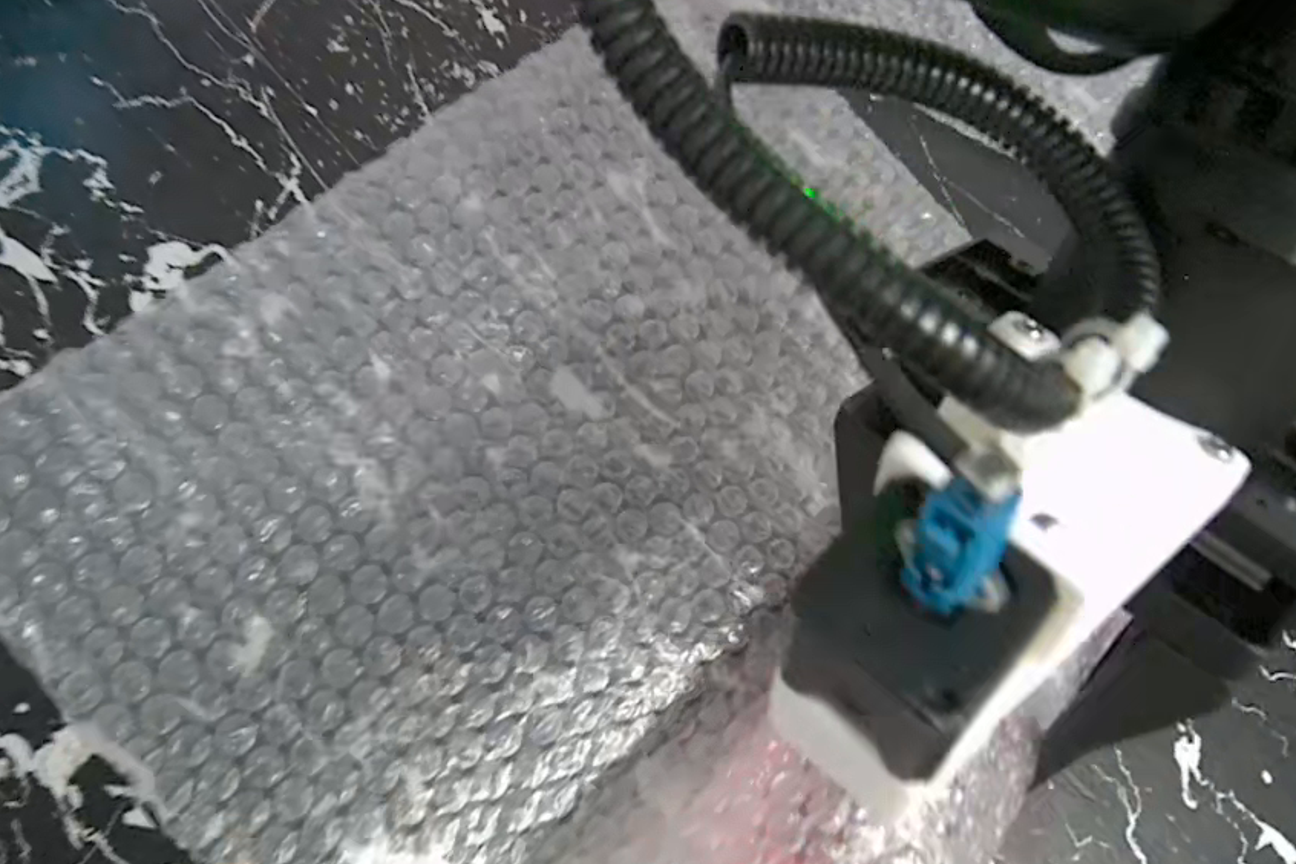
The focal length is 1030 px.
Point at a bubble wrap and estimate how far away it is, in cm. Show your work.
Position in the image: (373, 532)
Edges: (222, 263), (646, 737)
Size in pixels = √((646 − 222)² + (737 − 263)²) = 636 px
True size ≈ 17.2 cm
Depth = focal length × true size / size in pixels = 1030 × 17.2 / 636 = 27.9 cm
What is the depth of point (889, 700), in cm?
14.8
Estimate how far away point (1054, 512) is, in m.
0.152
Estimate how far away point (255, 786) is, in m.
0.253
